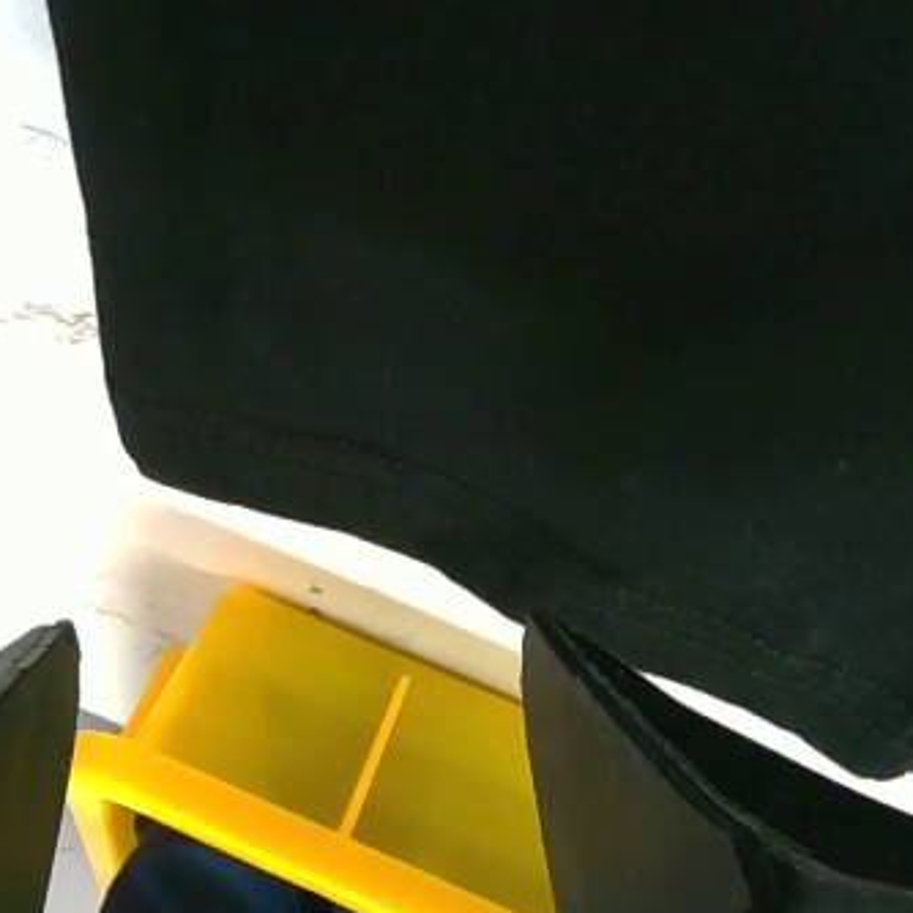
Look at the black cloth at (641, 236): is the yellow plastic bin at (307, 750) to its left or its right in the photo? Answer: left
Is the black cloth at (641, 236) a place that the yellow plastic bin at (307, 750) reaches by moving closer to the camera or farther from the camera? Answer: closer
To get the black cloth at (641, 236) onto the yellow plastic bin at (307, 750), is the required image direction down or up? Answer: down
